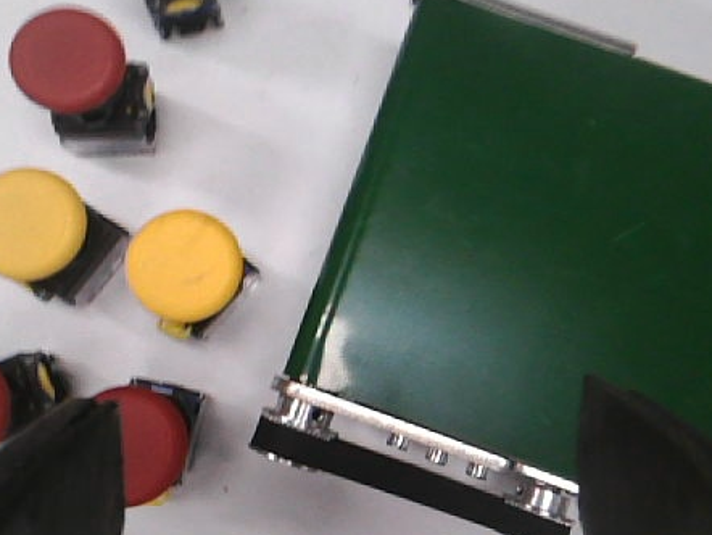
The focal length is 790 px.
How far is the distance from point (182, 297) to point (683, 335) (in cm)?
16.9

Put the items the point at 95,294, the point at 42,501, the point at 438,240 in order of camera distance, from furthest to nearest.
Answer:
the point at 95,294 > the point at 438,240 > the point at 42,501

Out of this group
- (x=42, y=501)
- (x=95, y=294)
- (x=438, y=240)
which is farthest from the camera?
(x=95, y=294)

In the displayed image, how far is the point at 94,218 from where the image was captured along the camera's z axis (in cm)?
29.8

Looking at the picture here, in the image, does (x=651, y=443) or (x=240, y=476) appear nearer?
(x=651, y=443)

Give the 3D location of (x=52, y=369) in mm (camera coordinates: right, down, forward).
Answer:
(-123, 42, 322)

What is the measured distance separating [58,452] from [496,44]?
0.755 feet

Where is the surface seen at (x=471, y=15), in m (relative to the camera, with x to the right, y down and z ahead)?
(0.041, -0.090, 0.283)

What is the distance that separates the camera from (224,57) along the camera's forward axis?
348 mm

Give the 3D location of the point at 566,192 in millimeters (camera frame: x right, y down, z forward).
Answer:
(73, -26, 276)

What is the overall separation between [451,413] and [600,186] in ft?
0.310

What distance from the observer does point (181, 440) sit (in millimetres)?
252

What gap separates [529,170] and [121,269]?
172mm

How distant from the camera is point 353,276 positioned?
26.6cm

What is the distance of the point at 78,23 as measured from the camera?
269 millimetres

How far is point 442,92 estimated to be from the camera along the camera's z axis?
27.8cm

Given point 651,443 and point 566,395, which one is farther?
point 566,395

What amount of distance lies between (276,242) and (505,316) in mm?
112

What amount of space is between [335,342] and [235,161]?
115 mm

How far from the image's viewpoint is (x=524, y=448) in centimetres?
26.2

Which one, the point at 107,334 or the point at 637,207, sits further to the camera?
the point at 107,334

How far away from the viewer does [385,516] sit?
32.5cm

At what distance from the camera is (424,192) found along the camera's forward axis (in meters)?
0.272
